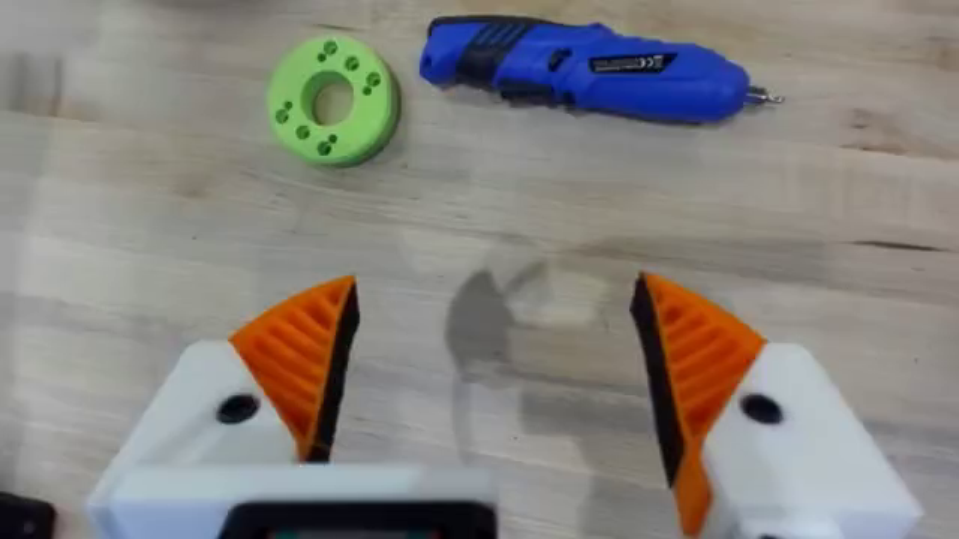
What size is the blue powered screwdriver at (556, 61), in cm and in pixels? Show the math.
Real size ≈ 22.2 cm
Edges: (425, 43), (768, 92)
Size in the image = √((768 - 425)² + (92 - 43)²) = 346 px
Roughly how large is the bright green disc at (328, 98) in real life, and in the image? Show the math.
Real size ≈ 9.1 cm
Edges: (286, 56), (380, 149)
Size in the image = √((380 - 286)² + (149 - 56)²) = 132 px
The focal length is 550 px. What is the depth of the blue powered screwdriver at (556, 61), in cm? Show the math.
Depth = focal length · real size / size in the image = 550 · 22.2 / 346 = 35.3 cm
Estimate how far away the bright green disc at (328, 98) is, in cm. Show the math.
Depth = focal length · real size / size in the image = 550 · 9.1 / 132 = 37.9 cm
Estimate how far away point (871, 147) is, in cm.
34.8
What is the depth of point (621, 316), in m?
0.366
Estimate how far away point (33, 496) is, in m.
0.418
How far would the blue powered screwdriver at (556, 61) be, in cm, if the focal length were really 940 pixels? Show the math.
Depth = focal length · real size / size in the image = 940 · 22.2 / 346 = 60.3 cm
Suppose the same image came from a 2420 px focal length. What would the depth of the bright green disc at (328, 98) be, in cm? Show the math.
Depth = focal length · real size / size in the image = 2420 · 9.1 / 132 = 166.8 cm
